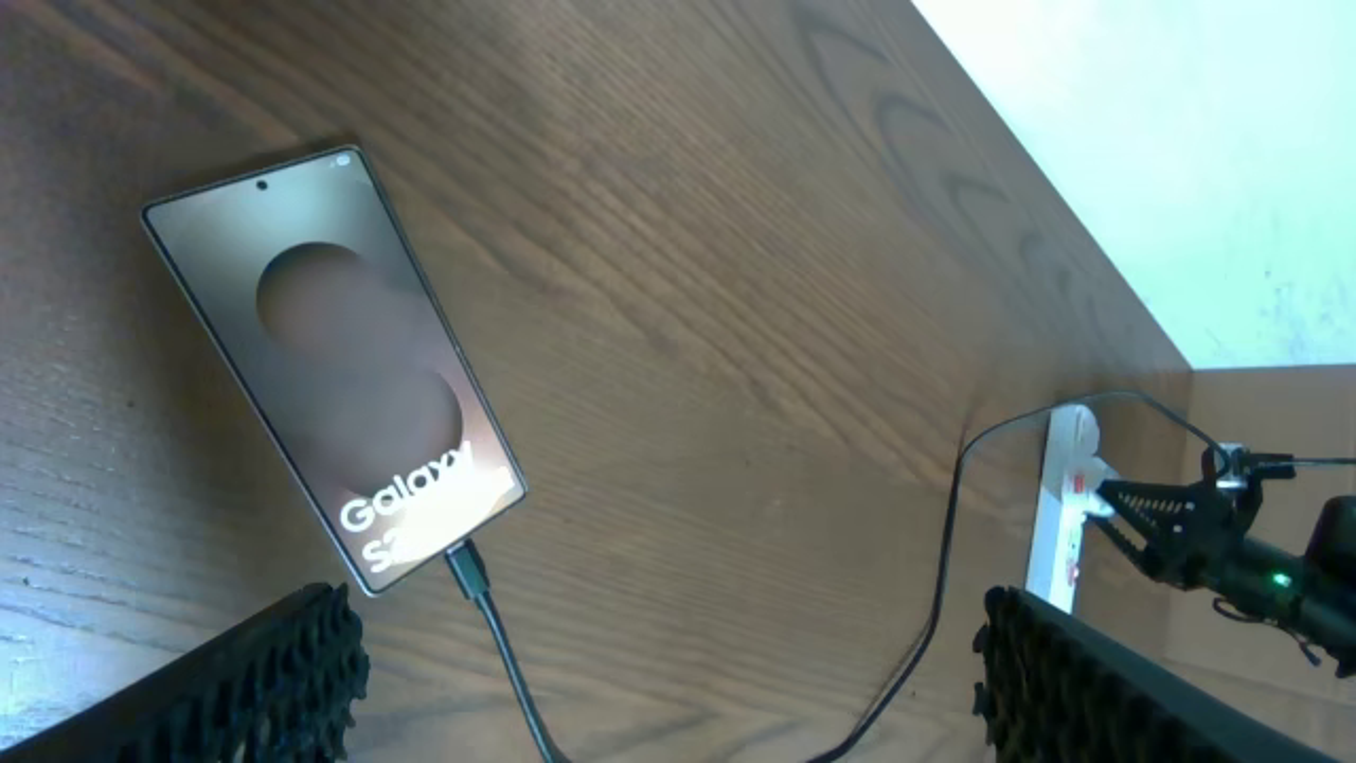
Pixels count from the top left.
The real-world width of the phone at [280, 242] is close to 3.0in.
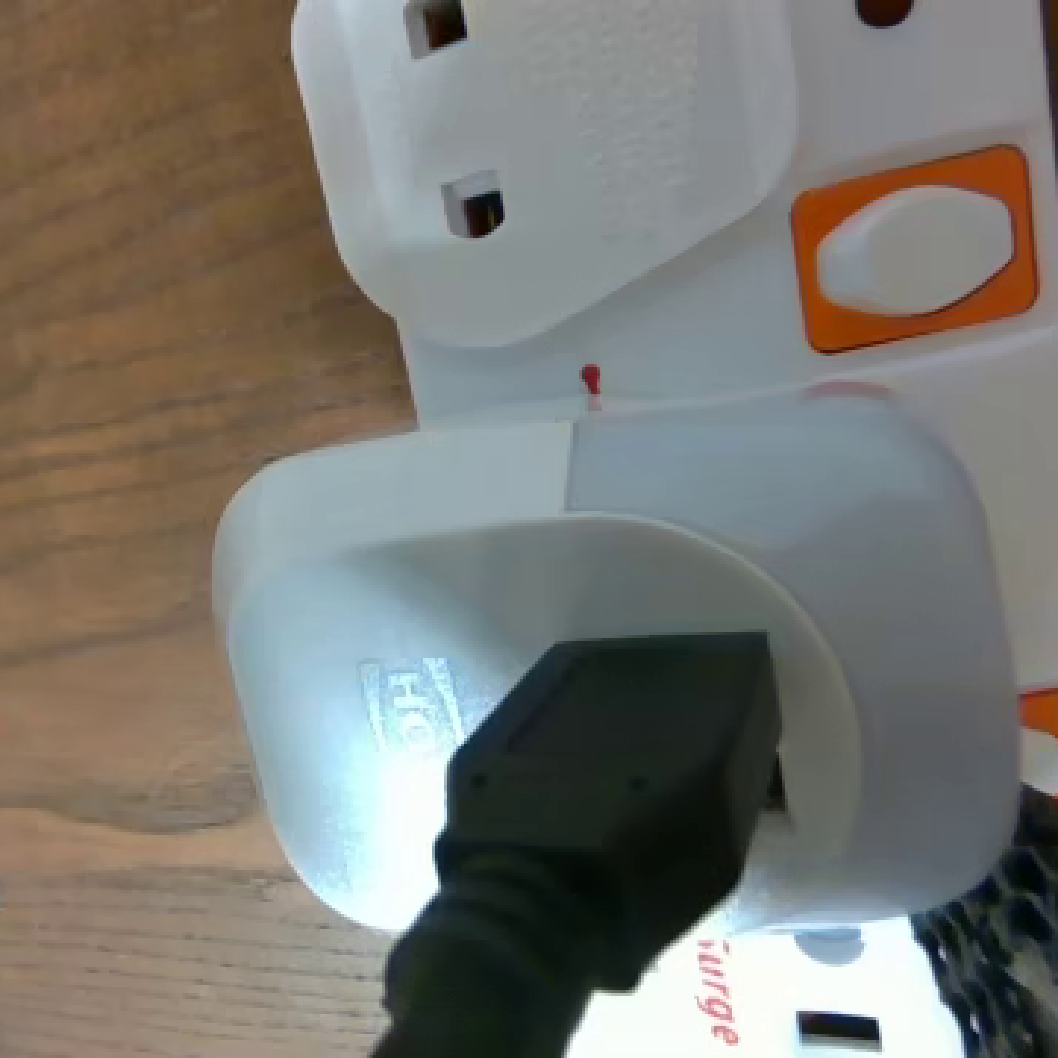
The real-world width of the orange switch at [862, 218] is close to 0.8in.
